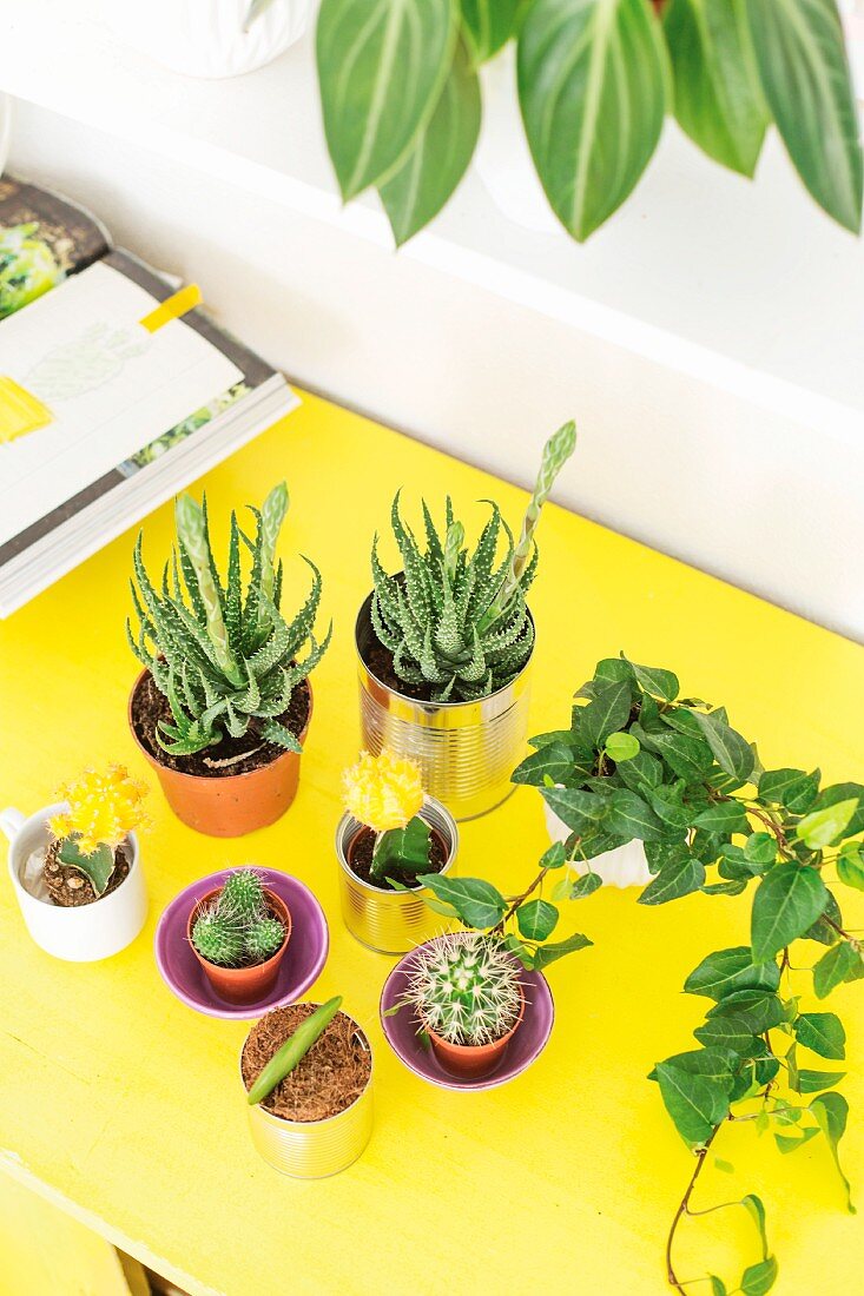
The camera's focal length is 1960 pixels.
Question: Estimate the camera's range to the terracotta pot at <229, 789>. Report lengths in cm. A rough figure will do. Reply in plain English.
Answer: The terracotta pot at <229, 789> is at a depth of 118 cm.

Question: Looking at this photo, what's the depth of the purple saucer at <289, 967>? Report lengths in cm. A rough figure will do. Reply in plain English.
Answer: The distance between the lens and the purple saucer at <289, 967> is 116 cm.

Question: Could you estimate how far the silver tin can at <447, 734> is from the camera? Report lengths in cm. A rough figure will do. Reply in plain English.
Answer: The range from the camera to the silver tin can at <447, 734> is 118 cm.

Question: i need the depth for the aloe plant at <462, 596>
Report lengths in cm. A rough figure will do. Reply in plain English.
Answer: The range from the camera to the aloe plant at <462, 596> is 114 cm.

